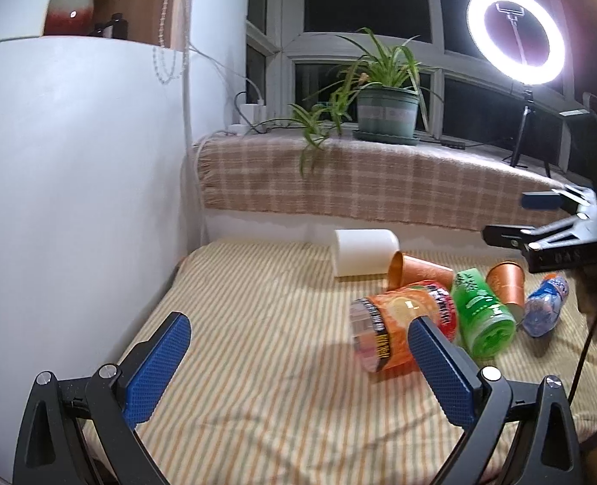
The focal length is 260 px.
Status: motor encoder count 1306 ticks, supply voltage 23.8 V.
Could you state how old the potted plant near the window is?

The age of the plant cannot be determined from the photo.

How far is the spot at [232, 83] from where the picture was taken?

0.581m

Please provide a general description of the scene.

The photo shows a surface covered with striped fabric, on which several containers and a white cylinder are lying or standing. Behind it, a potted plant and a lit ring light are positioned by a dark window. Black gripper jaws with blue pads are visible in the foreground, and part of another robotic device appears at the right.

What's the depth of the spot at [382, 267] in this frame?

0.385m

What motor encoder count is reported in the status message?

The reported motor encoder count is 1306 ticks.

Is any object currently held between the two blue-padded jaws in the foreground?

No, there does not appear to be any object held between the jaws.

